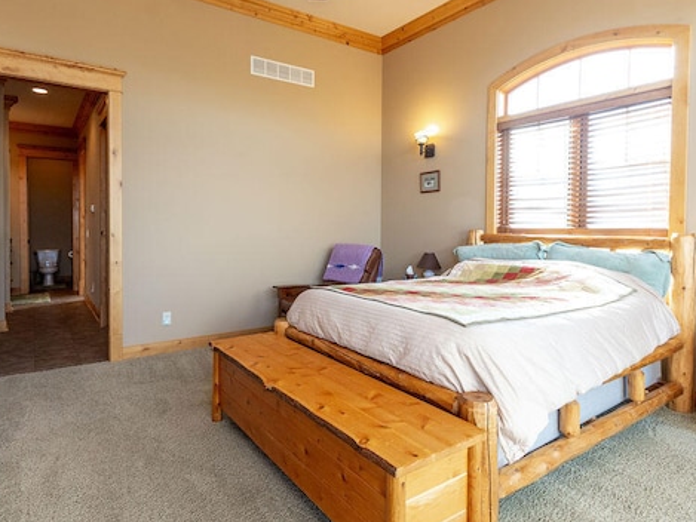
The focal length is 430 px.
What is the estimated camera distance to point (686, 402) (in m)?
2.69

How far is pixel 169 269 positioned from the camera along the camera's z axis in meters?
3.76

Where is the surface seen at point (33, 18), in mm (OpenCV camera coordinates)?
(-2360, -1821, 3051)

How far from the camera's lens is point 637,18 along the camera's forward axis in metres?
2.93

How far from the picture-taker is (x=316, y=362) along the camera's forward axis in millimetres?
2118

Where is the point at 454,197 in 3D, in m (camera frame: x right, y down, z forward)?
(1.05, -0.63, 4.24)

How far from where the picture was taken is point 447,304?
2095 millimetres

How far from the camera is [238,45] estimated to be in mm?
4011

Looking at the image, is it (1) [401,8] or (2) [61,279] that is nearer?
(1) [401,8]

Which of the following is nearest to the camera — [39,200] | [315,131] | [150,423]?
[150,423]

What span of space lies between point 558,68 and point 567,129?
1.71ft

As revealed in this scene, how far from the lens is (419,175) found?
4.61 m

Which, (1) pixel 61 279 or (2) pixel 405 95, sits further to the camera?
(1) pixel 61 279

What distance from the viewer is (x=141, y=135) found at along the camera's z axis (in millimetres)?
3536

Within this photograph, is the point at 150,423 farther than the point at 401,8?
No

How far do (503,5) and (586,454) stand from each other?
3548mm

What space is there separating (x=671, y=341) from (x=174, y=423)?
2928mm

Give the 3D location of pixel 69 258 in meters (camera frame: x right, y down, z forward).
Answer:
(-5.44, -0.05, 8.13)

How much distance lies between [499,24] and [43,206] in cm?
831

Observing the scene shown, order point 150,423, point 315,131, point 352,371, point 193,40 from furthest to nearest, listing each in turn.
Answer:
1. point 315,131
2. point 193,40
3. point 150,423
4. point 352,371

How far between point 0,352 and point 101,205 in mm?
1672

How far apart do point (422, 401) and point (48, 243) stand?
8.70 m

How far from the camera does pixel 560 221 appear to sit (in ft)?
11.5
